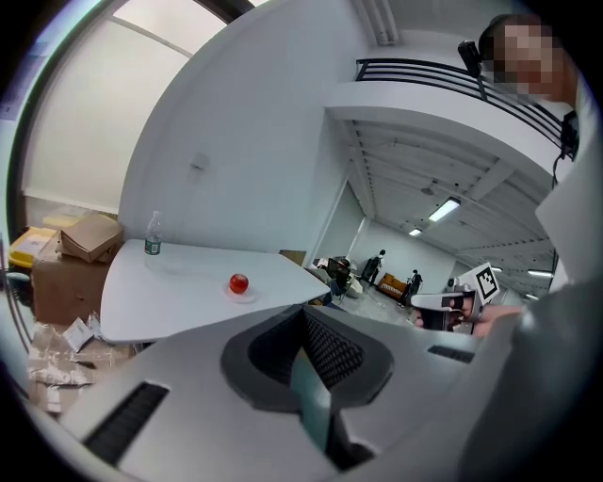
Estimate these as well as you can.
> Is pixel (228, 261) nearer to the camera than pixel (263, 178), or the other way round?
pixel (228, 261)
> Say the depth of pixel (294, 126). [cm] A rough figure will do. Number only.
103
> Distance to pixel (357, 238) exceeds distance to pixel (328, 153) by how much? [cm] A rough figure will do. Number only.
421
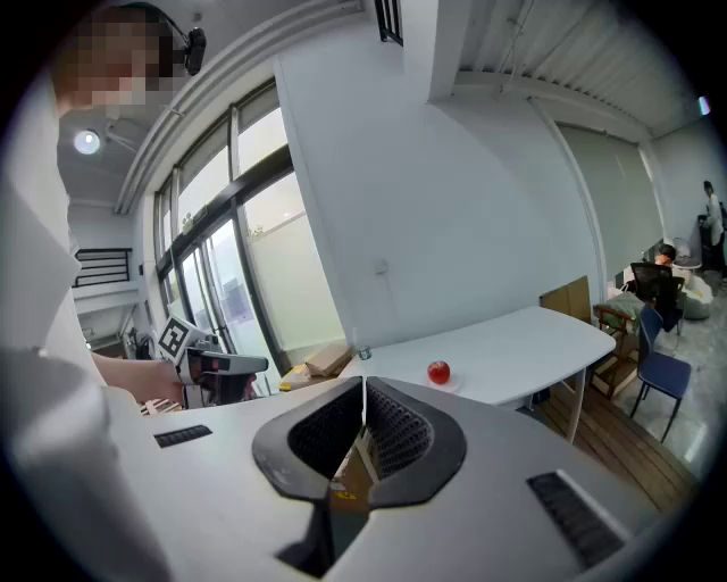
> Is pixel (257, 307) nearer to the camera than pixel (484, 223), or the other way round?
pixel (484, 223)
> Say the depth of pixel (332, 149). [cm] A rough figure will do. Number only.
102
